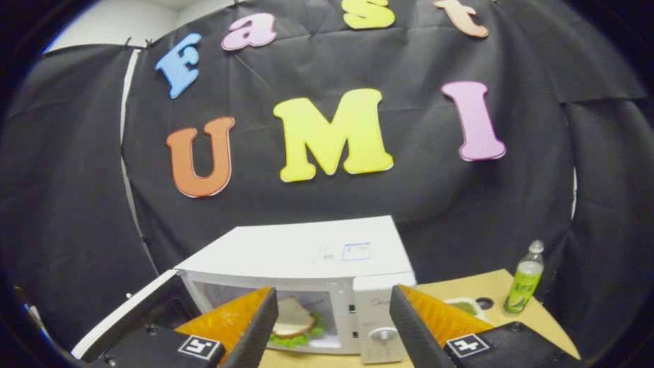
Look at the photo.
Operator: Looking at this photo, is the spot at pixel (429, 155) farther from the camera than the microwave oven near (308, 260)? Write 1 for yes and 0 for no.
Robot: 1
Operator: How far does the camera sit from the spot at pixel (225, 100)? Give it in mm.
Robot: Roughly 729 mm.
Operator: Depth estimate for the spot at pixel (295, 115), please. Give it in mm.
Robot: Looks like 716 mm.
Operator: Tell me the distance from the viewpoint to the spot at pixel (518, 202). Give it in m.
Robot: Somewhere near 0.583 m.
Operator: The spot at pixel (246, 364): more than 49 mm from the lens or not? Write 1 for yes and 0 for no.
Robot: 1
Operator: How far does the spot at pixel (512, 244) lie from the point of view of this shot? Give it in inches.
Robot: Around 23.4 in.
